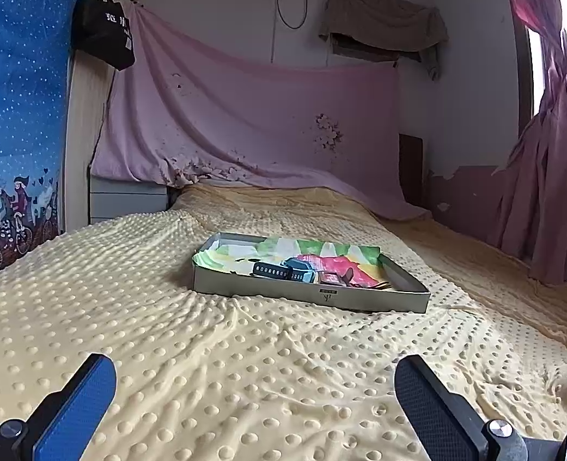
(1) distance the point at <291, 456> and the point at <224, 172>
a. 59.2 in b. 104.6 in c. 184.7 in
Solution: a
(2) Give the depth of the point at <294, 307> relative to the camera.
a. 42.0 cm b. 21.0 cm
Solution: a
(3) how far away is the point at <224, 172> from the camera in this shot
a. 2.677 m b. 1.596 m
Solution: b
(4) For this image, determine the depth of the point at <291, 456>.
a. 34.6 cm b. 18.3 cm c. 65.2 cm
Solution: b
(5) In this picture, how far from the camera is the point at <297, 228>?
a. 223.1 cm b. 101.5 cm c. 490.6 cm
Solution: b
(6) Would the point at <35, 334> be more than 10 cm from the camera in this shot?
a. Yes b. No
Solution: a
